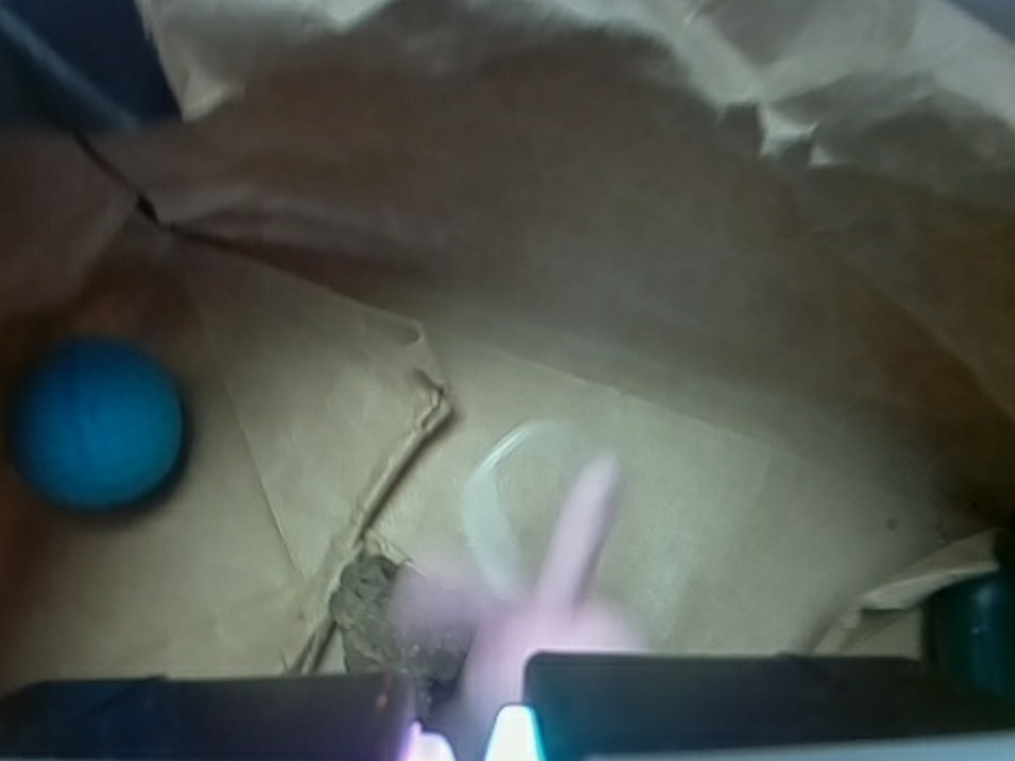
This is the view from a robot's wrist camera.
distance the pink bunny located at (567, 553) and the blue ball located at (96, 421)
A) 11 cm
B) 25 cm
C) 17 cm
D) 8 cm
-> A)
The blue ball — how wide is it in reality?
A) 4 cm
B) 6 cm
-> A)
